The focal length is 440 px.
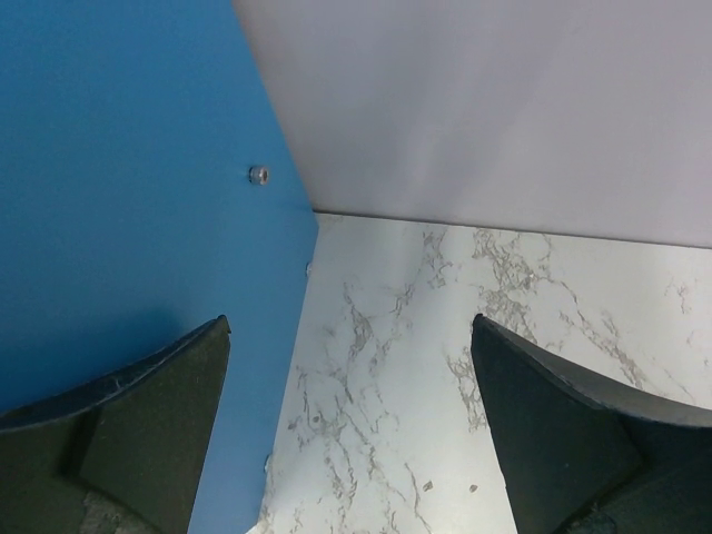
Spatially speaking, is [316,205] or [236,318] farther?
[316,205]

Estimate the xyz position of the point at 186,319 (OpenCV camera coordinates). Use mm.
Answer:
(-55, 17, 143)

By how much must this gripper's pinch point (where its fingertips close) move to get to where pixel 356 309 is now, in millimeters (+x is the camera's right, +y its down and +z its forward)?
(4, 8, 153)

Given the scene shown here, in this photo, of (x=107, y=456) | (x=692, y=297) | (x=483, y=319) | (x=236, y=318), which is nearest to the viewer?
(x=107, y=456)

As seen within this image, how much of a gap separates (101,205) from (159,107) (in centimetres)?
3.4

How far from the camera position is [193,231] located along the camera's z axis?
0.142 m

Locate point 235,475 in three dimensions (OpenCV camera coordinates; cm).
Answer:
(-5.9, 10.3, 21.4)

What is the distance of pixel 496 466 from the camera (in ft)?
0.873

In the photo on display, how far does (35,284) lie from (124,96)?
49 mm

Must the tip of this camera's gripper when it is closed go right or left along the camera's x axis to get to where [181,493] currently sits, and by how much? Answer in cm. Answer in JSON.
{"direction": "left", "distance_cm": 4.2}

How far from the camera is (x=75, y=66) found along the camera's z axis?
0.292ft

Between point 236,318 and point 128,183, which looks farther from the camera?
point 236,318

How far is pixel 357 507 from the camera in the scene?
26.5 cm

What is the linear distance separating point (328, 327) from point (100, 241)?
0.686ft

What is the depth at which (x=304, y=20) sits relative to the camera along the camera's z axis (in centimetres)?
16.7

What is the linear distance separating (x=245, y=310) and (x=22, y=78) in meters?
0.129

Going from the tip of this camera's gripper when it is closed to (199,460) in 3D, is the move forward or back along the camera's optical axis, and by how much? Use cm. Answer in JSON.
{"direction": "back", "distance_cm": 2.8}

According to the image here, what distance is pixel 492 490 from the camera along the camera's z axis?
0.262 metres

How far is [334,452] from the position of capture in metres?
0.276

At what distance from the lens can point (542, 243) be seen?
1.007 feet

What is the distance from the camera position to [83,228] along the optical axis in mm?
96

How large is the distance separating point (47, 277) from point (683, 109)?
0.773ft

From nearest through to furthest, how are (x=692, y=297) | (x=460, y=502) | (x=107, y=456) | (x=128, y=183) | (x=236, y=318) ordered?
1. (x=107, y=456)
2. (x=128, y=183)
3. (x=236, y=318)
4. (x=460, y=502)
5. (x=692, y=297)

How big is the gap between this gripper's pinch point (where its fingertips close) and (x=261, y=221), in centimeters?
7.9

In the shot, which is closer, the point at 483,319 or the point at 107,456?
the point at 107,456

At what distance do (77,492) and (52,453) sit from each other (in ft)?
0.033

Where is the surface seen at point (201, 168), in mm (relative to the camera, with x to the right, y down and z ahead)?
(-50, -33, 142)
